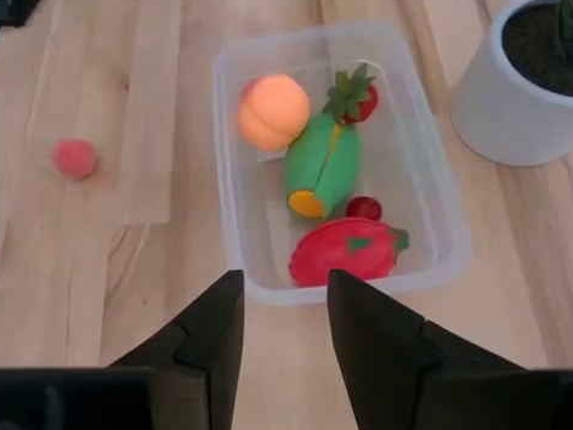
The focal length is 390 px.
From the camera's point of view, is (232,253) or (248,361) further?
(248,361)

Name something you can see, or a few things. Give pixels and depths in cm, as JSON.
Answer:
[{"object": "tiny dark red ball", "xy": [363, 208], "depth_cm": 27.1}, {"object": "orange-yellow round fruit", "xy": [272, 112], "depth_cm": 25.1}]

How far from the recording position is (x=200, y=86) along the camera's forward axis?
346 mm

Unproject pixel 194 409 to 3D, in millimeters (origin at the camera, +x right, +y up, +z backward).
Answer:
(-11, -24, -47)

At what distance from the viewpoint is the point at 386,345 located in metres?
0.073

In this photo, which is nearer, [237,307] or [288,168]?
[237,307]

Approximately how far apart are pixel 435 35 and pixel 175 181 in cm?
26.2

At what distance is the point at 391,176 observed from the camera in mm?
279

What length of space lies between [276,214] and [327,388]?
0.409 feet

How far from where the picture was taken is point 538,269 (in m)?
0.281

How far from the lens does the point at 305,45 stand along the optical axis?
0.255 metres

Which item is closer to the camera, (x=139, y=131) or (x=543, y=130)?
(x=543, y=130)

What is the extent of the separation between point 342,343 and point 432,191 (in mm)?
147

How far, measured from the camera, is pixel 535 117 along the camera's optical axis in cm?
26.5

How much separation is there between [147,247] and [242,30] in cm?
22.1

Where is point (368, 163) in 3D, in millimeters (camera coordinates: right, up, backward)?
(62, 40, -309)

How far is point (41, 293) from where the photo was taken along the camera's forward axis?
28.0 cm

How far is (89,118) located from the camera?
338 millimetres
